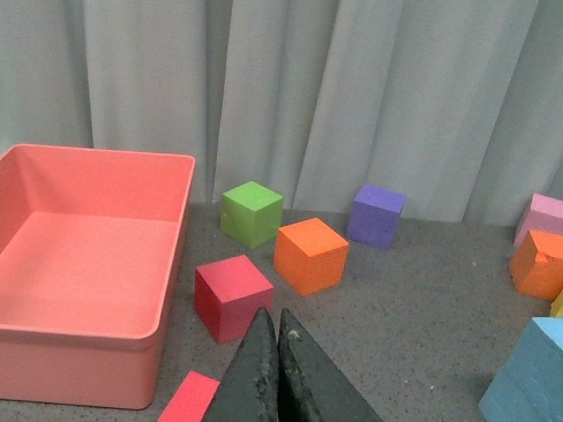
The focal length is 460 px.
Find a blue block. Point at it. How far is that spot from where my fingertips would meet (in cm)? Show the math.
Where the fingertips would meet: at (264, 337), depth ≈ 10.2 cm
Blue block: at (549, 366), depth ≈ 34.0 cm
Forward = object depth - fingertip depth = 34.0 - 10.2 = 23.8 cm
Right of the fingertips ≈ 23.4 cm
Down from the fingertips ≈ 7.2 cm
Distance = sqrt(forward^2 + right^2 + down^2) = sqrt(23.8^2 + 23.4^2 + 7.2^2) = 34.1 cm
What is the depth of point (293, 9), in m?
0.587
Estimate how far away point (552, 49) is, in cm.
58.3
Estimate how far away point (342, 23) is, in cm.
56.5
